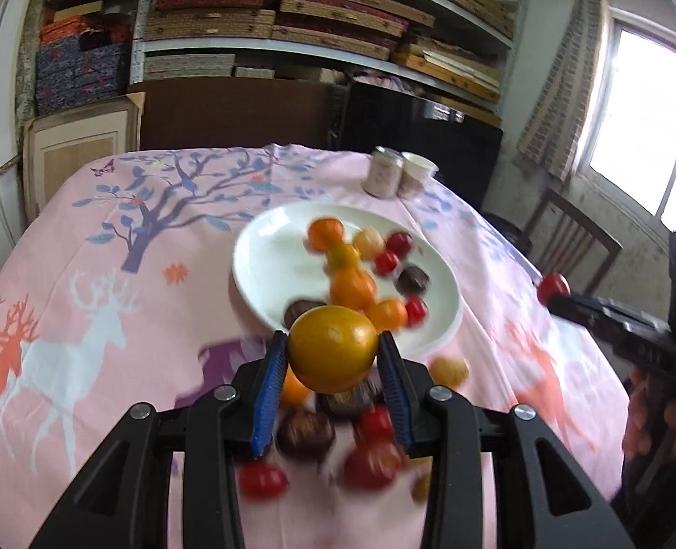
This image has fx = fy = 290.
Input: Is pixel (356, 158) nearer than 30 centimeters to the camera or not? Reply YES or NO.
Output: NO.
Input: Is pixel (483, 165) more distant from the camera than 70 centimeters? Reply YES or NO.
Output: YES.
Input: Work out how far pixel (431, 129) is from the camera's viewpoint. [cm]
Output: Roughly 121.1 centimeters.
Input: camera distance: pixel (357, 188) less than pixel (358, 110)? Reply YES or NO.
Output: YES.
Input: Camera-to-pixel (280, 33) range in cm?
Output: Close to 83.9 centimeters.
Input: What's the camera depth reading for pixel (546, 132) in cm?
Output: 106.8 centimeters, roughly.
